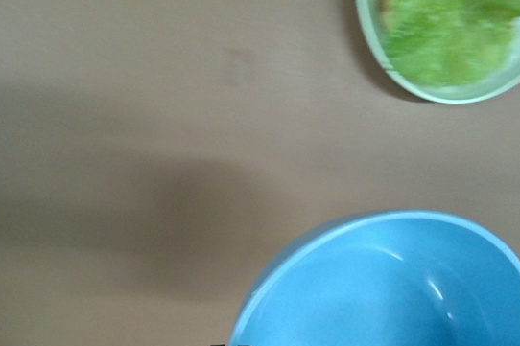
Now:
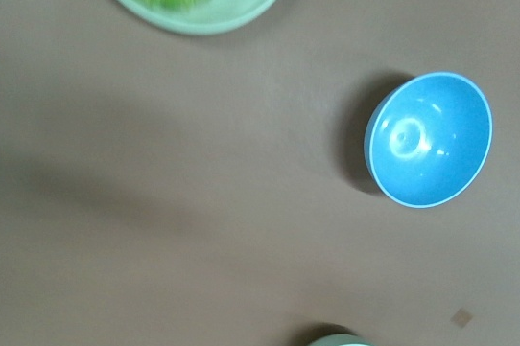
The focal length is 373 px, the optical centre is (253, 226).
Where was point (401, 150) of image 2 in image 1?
out of view
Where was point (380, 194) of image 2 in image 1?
out of view
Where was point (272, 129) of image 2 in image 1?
out of view
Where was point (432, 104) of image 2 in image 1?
out of view
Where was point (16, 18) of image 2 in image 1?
[295, 127]
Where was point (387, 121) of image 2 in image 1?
out of view
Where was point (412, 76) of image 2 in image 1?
out of view
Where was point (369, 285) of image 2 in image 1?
out of view
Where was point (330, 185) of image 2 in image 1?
out of view
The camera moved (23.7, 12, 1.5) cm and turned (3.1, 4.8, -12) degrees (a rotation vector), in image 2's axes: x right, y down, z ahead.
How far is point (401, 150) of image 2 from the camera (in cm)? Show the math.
Match in image 1: out of view, so can't triangulate
Depth by eye ≈ 42.1 cm
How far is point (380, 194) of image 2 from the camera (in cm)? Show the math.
Match in image 1: out of view, so can't triangulate
Depth by eye ≈ 44.4 cm
